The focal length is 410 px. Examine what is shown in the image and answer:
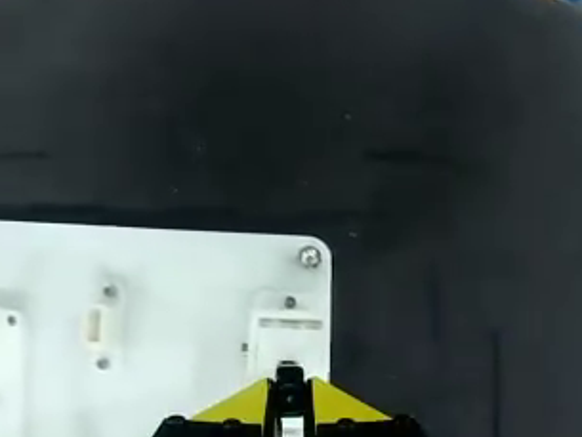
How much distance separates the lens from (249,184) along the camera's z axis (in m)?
0.187

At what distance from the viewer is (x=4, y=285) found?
16.2 centimetres

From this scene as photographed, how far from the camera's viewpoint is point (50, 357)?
0.498 ft

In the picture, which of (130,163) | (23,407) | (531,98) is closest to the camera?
(23,407)

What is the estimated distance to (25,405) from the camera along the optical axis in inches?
5.56

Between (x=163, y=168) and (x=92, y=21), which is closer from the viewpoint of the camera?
(x=163, y=168)

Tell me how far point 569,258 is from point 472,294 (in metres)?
0.067

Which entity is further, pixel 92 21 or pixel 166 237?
pixel 92 21

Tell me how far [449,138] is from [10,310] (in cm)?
23.9

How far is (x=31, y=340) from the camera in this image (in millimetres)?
154

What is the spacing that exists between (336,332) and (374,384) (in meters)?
0.028

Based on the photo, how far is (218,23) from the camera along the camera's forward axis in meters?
0.222

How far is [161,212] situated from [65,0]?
20.1 centimetres

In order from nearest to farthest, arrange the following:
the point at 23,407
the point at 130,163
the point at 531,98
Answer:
the point at 23,407 → the point at 130,163 → the point at 531,98

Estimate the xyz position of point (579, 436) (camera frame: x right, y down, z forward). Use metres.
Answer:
(0.149, 0.111, 0.147)

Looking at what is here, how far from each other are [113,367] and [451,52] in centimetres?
25.0

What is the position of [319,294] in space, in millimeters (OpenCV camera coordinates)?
(12, 31, 164)

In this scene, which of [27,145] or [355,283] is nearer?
[355,283]

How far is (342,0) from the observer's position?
23.2cm

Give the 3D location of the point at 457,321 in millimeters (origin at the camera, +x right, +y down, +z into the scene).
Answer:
(75, 46, 168)

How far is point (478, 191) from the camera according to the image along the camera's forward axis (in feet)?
0.621

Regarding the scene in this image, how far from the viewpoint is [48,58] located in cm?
21.5

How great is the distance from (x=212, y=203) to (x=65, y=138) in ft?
0.315
